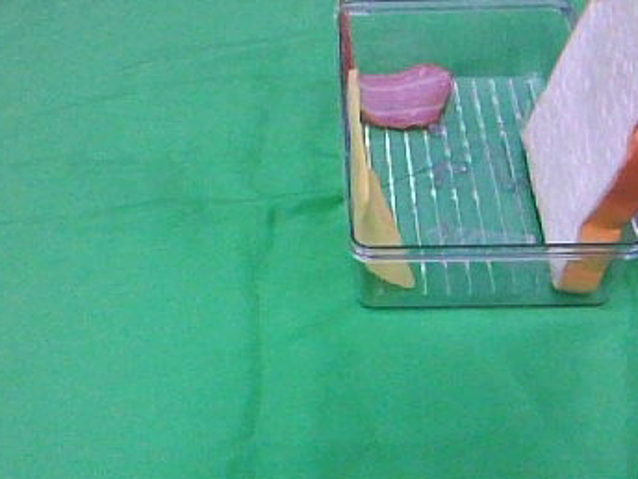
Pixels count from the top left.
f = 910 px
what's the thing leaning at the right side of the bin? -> it's a thick slice of white bread with an orange-brown crust.
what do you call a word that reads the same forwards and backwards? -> a palindrome
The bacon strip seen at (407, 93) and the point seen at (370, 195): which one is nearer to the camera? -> The point seen at (370, 195)
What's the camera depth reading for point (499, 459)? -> 39 cm
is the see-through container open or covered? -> open on top
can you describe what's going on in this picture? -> a clear plastic bin sits on a wrinkled green cloth, toward the upper right of the view. inside it are a few food-like items: a thick slice of bread, a pinkish piece that looks like bacon, and a thin yellow piece leaning on the left wall. the rest of the cloth is empty.
